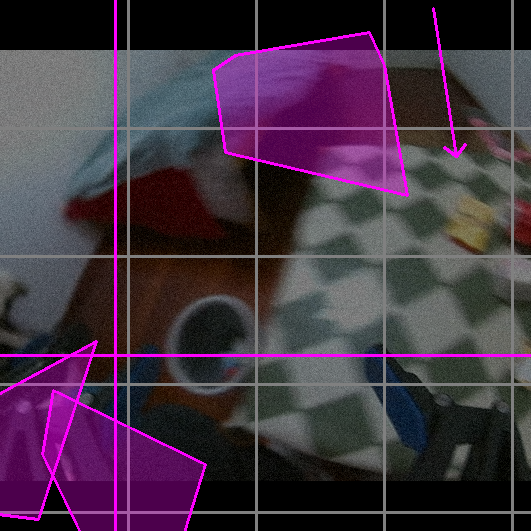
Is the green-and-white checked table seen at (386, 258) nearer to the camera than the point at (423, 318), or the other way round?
the point at (423, 318)
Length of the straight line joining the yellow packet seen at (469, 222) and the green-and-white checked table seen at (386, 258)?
approx. 15.3 cm
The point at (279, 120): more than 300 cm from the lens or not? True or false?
false
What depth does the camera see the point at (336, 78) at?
approx. 177.4 cm
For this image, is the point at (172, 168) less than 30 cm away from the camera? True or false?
false
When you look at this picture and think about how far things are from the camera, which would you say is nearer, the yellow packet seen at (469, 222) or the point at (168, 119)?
the yellow packet seen at (469, 222)
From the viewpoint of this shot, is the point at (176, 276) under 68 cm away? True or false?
false
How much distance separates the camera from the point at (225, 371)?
approx. 70.3 cm
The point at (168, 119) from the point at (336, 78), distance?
approx. 198.0 cm
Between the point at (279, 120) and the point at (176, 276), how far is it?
approx. 129.3 cm
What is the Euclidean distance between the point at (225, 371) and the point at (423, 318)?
approx. 59.7 cm
